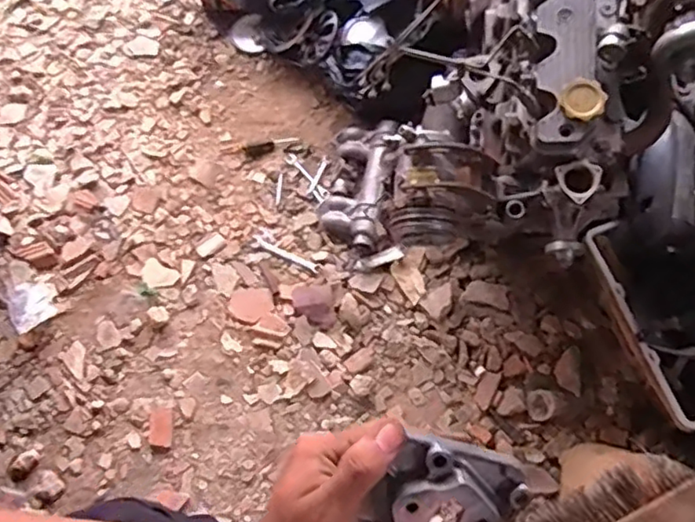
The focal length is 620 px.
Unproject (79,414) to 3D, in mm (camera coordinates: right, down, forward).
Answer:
(-616, 354, 1433)

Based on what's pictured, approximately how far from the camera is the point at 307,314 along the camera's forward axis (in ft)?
5.00

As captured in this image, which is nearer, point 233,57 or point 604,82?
point 604,82

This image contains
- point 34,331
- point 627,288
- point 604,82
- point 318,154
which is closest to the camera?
point 604,82

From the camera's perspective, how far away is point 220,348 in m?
1.48

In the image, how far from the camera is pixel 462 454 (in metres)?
0.36

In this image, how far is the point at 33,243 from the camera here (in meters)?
1.56

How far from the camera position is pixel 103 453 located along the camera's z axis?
140.2 centimetres

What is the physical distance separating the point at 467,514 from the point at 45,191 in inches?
61.01

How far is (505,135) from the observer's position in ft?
3.84

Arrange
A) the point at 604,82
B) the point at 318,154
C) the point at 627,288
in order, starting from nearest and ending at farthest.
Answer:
the point at 604,82 < the point at 627,288 < the point at 318,154

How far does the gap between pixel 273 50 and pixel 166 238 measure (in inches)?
24.90

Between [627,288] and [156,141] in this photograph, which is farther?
[156,141]

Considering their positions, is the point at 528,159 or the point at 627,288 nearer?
the point at 528,159

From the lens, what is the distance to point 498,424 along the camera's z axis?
1.45m

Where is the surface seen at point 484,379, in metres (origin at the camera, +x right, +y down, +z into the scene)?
(0.328, 0.284, 1.481)

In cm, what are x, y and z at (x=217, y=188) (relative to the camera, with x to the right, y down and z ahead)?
(-34.4, -19.2, 165.1)

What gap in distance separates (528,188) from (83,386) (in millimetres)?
1088

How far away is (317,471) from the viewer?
0.35 m

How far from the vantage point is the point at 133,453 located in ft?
4.56

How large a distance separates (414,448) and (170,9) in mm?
1812

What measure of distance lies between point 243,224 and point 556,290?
0.82m

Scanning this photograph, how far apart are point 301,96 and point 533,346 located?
921 mm
